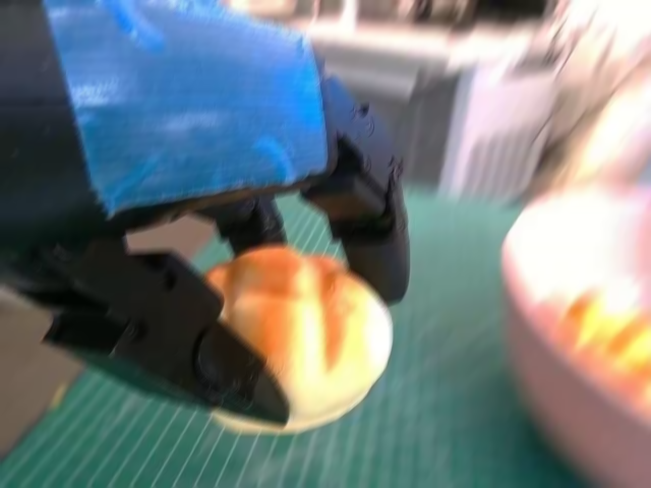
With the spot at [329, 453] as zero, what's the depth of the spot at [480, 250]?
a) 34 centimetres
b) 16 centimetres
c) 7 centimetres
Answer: b
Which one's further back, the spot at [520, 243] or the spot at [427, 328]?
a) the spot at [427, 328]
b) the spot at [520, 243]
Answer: a
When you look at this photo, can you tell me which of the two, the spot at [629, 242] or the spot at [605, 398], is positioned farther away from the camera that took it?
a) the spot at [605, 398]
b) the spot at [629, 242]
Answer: b
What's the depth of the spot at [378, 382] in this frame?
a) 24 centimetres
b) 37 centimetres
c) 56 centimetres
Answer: a
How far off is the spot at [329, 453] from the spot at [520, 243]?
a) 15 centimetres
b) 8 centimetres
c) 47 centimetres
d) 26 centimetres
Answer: a
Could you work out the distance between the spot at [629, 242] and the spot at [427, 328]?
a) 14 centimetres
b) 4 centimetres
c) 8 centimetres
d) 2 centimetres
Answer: a
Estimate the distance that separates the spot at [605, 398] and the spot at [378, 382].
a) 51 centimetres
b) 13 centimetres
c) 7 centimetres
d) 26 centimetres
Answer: b
